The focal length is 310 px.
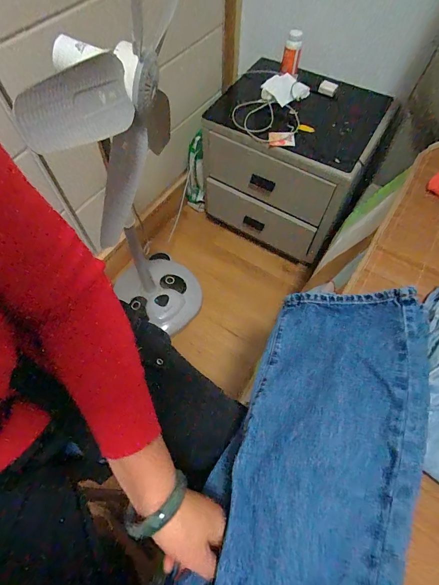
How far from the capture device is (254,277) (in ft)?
3.865

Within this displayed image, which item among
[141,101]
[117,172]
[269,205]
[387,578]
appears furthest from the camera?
[269,205]

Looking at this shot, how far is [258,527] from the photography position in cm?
32.6

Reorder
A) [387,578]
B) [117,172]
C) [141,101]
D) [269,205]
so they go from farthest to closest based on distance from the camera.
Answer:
[269,205], [117,172], [141,101], [387,578]

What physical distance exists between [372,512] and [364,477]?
0.117 feet

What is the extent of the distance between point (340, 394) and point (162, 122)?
54.4cm

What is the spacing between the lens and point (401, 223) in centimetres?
59.2

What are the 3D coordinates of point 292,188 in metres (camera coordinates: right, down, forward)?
(0.217, -0.308, 0.932)

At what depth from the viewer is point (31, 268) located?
10.95 inches

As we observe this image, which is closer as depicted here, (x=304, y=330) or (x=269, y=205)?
(x=304, y=330)

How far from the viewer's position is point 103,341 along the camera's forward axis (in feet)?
1.032

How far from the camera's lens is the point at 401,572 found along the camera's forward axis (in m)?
0.324

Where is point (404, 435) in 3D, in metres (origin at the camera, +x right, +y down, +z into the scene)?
(0.207, 0.159, 0.350)

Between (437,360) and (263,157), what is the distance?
70.4cm

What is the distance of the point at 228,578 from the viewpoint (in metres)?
0.298

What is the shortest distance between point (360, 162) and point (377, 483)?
77.0 centimetres

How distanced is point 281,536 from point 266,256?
0.964 meters

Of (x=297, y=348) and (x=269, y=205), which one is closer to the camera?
(x=297, y=348)

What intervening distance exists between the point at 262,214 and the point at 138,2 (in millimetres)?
763

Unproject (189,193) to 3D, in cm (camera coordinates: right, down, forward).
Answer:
(-12.2, -40.2, 127.0)

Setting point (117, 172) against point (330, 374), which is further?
point (117, 172)

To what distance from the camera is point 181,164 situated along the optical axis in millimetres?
1165

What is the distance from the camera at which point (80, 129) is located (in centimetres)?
35.9
